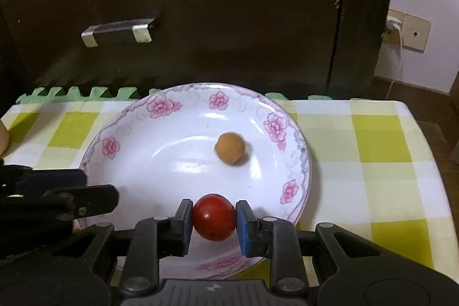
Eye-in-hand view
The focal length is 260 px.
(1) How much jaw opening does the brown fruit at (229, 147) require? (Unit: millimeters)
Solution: 23 millimeters
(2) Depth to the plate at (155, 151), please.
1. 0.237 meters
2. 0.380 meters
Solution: 1
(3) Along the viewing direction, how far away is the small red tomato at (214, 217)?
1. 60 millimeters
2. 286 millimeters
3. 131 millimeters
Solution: 3
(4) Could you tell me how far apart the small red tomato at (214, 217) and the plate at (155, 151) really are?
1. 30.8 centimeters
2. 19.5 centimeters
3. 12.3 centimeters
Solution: 3
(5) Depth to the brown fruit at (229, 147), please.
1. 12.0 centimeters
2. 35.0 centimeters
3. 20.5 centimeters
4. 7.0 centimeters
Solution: 3
